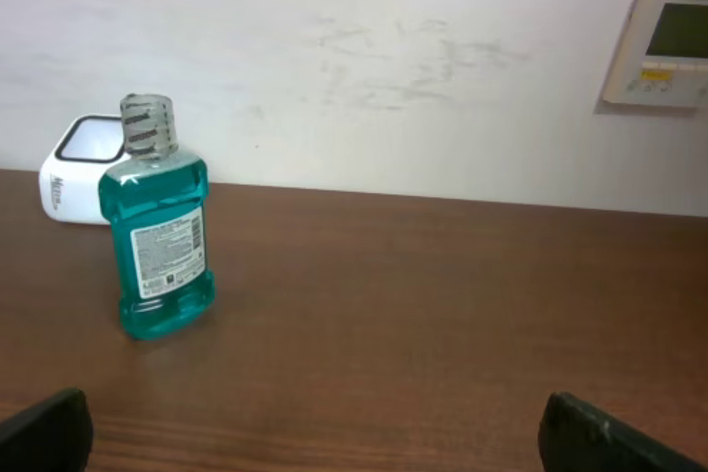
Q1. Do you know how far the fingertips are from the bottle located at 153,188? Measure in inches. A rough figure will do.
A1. 10 in.

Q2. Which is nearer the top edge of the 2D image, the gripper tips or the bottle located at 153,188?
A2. The bottle located at 153,188.

